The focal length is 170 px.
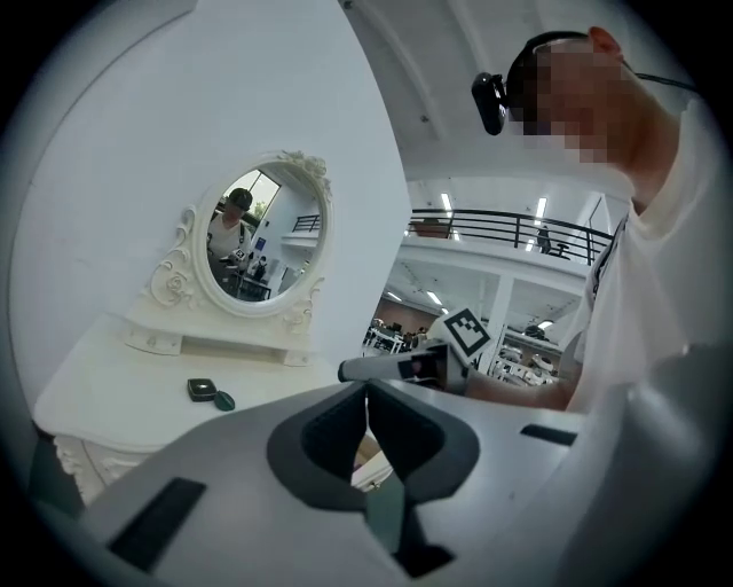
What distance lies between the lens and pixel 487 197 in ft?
11.918

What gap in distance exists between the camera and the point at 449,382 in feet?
0.522

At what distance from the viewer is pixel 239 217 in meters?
0.513

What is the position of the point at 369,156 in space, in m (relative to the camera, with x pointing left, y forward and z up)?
(-0.022, 0.840, 0.788)

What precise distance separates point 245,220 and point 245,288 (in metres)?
0.255

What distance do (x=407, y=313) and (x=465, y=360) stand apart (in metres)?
5.744

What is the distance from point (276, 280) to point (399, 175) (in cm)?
110.2

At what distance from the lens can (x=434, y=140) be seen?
303.3cm

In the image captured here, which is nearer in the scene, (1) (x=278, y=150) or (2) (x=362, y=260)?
(1) (x=278, y=150)

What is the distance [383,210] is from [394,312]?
201.45 inches

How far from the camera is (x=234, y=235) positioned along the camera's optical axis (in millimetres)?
518

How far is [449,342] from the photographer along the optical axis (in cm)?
18.3

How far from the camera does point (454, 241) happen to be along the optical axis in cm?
273.2

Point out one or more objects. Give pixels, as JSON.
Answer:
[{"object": "compact", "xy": [201, 390]}]

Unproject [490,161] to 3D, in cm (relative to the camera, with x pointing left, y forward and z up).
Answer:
(-271.5, 271.1, 288.6)

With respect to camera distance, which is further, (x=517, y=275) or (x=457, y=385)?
(x=517, y=275)

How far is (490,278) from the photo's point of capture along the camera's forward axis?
8.674 feet
